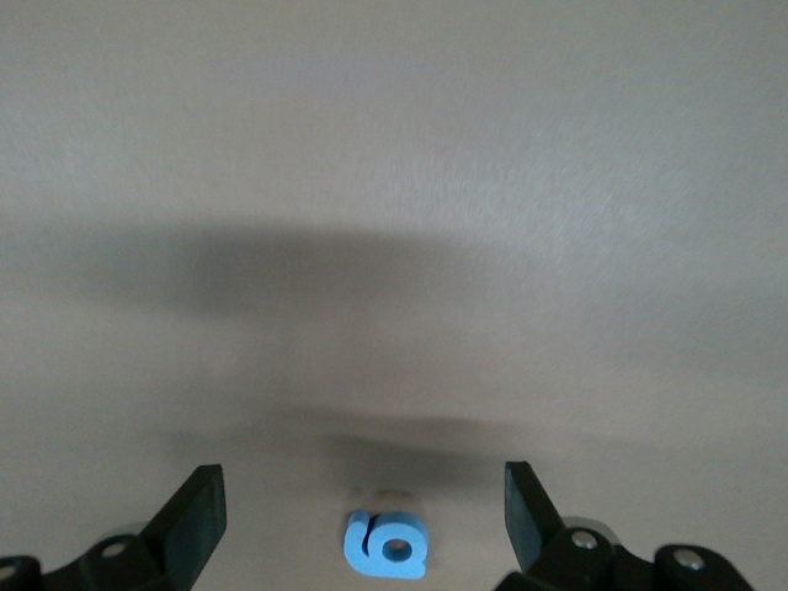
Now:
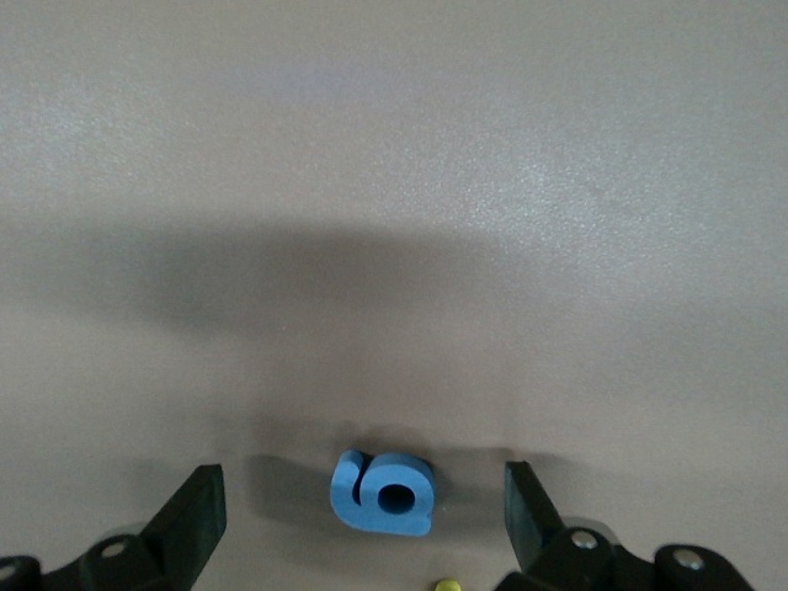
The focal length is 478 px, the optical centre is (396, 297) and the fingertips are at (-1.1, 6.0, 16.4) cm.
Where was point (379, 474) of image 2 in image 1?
[383, 531]
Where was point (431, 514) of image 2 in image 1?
[425, 560]
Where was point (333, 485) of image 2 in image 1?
[346, 540]
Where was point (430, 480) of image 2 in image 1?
[424, 534]
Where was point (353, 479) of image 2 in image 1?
[362, 535]
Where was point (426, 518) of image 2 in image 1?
[422, 564]
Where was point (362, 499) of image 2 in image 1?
[369, 551]
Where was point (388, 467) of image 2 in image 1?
[390, 525]
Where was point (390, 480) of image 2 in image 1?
[392, 536]
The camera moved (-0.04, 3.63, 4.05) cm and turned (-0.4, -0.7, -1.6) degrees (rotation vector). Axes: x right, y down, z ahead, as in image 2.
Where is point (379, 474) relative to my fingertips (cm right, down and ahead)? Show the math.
Match in image 1: (383, 531)
Lens distortion: small
Corrected for the turn = (383, 531) rotated by (0.4, 0.7, 1.6) degrees = (382, 526)
Shift in y = 526 - 474 = 52 px
Pixels from centre = 526 - 297 = 229 px
Depth = (focal length * move down - pixels from centre * move ahead) / shift = (478 * 3.63 - 229 * 4.05) / 52 = (1735.14 - 927.45) / 52 = 807.69 / 52 = 15.5 cm
Right of the camera = (x - centre x) * depth / focal length = (379 - 396) * 15.5 / 478 = -0.6 cm
Down from the camera = (y - centre y) * depth / focal length = (474 - 297) * 15.5 / 478 = 5.7 cm
From the fingertips = (right, down, depth) - fingertips = (-0.6, 5.7, 15.5) - (-1.1, 6.0, 16.4) = (0.5, -0.3, -0.9) cm
Would closing now pinch that exact spot? yes
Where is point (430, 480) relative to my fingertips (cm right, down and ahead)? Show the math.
Match in image 1: (424, 534)
Lens distortion: small
Corrected for the turn = (424, 534) rotated by (0.4, 0.7, 1.6) degrees = (423, 531)
Shift in y = 531 - 480 = 51 px
Pixels from centre = 531 - 297 = 234 px
Depth = (focal length * move down - pixels from centre * move ahead) / shift = (478 * 3.63 - 234 * 4.05) / 51 = (1735.14 - 947.7) / 51 = 787.44 / 51 = 15.4 cm
Right of the camera = (x - centre x) * depth / focal length = (430 - 396) * 15.4 / 478 = 1.1 cm
Down from the camera = (y - centre y) * depth / focal length = (480 - 297) * 15.4 / 478 = 5.9 cm
From the fingertips = (right, down, depth) - fingertips = (1.1, 5.9, 15.4) - (-1.1, 6.0, 16.4) = (2.2, -0.1, -1.0) cm
Would closing now pinch that exact spot? maybe
